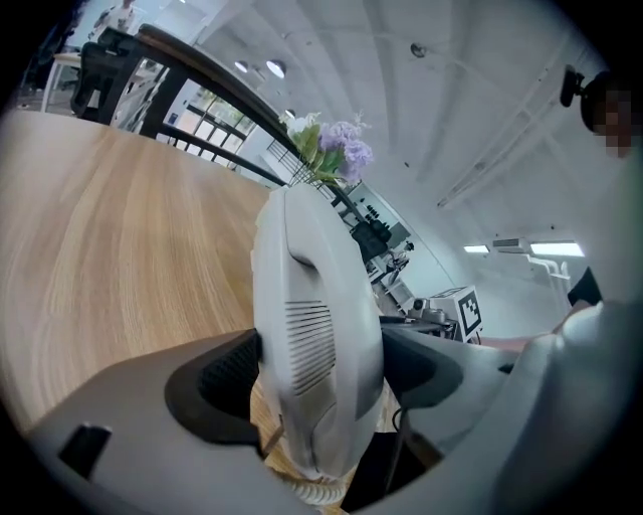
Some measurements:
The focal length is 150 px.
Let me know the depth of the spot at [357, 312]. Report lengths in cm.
6.8 cm
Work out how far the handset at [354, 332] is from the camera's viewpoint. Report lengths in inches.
2.6 in
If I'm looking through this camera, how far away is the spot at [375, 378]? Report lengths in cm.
6.5 cm
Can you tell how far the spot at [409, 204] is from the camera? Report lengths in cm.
467.9 cm
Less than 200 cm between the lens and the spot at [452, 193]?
no
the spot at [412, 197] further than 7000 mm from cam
no
